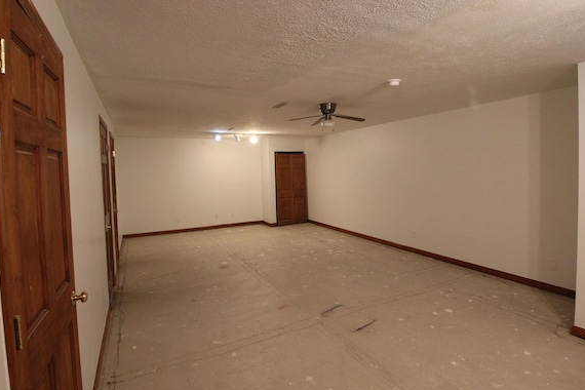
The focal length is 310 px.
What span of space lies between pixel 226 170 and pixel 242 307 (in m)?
4.96

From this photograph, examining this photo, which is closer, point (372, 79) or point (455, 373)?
point (455, 373)

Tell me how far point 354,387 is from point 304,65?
235 cm

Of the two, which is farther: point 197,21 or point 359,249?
point 359,249

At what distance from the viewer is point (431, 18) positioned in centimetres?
168

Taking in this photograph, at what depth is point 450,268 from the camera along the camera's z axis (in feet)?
14.5

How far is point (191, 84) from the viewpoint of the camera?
9.47ft

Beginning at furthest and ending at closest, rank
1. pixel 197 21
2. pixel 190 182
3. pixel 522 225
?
pixel 190 182 → pixel 522 225 → pixel 197 21

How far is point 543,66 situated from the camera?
2521mm

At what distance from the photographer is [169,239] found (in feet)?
22.2

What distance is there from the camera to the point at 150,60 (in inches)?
88.8

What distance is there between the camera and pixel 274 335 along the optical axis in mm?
2838

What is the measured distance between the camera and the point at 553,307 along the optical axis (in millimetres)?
3155

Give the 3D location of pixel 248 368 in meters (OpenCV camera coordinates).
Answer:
(-0.32, 1.30, 2.38)

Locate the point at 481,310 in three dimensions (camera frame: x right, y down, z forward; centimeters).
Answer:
(194, 118, 316)

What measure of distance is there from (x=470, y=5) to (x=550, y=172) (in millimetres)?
2889

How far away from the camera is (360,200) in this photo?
6.45m

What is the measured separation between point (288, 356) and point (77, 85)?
2.47m

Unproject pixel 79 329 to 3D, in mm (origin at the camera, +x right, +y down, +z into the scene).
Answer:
(-1208, 764, 1821)

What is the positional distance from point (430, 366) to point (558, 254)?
2372mm

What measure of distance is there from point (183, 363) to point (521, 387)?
241 cm

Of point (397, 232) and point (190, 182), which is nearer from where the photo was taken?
point (397, 232)

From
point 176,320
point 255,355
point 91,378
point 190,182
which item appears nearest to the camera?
point 91,378
